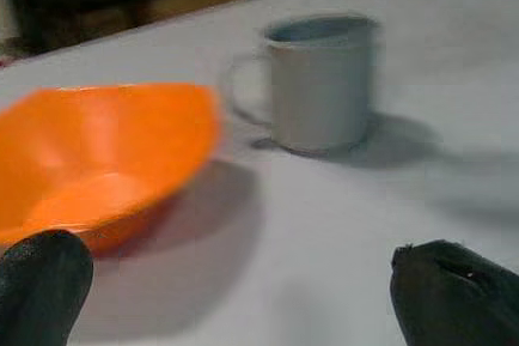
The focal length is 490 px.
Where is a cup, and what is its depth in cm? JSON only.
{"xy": [303, 52], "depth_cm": 30.6}
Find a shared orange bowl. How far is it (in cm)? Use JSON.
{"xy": [87, 162], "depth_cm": 35.7}
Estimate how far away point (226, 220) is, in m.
0.296
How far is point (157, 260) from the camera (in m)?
0.277
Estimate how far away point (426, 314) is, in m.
0.087
